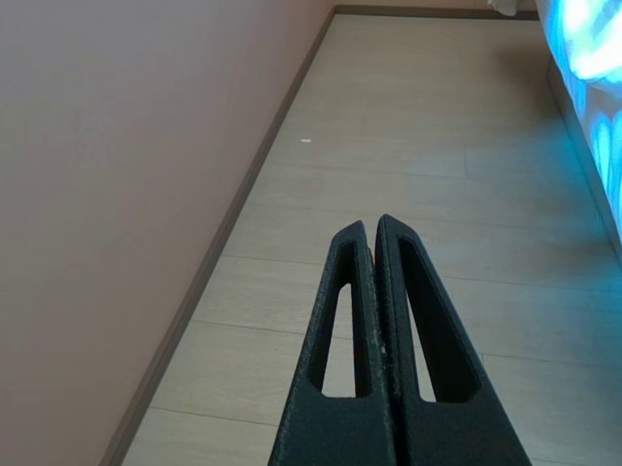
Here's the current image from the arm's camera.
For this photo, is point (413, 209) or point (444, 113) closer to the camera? The closer one is point (413, 209).
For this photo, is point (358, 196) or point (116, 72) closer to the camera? The closer one is point (116, 72).
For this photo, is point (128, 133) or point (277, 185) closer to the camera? The closer one is point (128, 133).
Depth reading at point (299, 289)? 106 centimeters or so.
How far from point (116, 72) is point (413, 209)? Best guess: 76 centimeters.
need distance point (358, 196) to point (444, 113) I get 48 centimeters.
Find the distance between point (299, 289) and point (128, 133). Roughly 48 centimeters.
